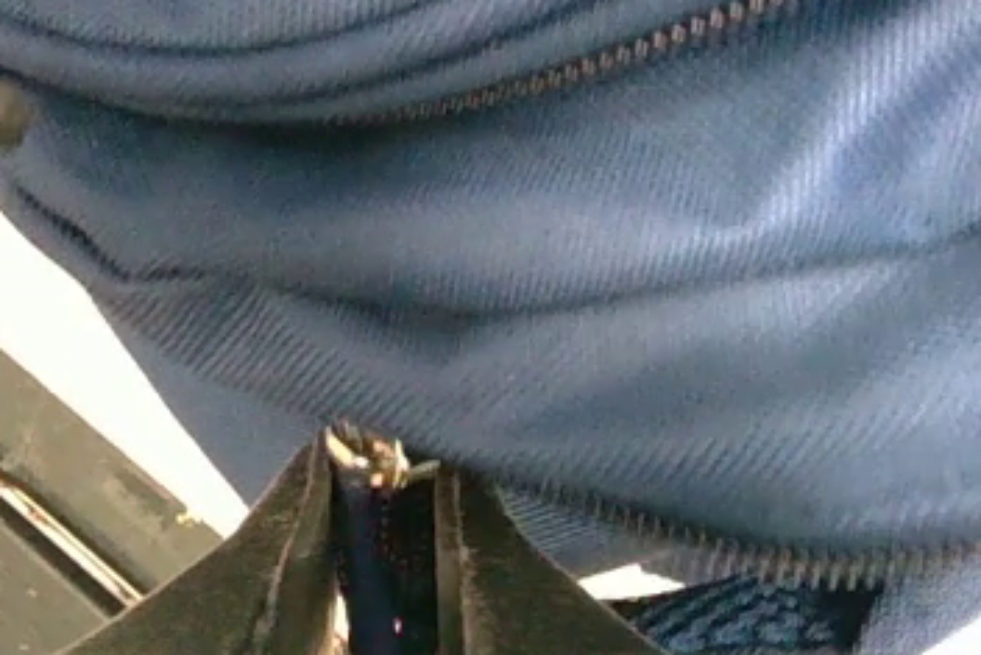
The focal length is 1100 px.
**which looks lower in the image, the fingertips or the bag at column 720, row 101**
the fingertips

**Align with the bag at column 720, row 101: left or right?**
right

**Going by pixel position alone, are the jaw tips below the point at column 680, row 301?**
yes

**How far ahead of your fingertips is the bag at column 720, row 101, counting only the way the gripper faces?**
around 0.5 centimetres

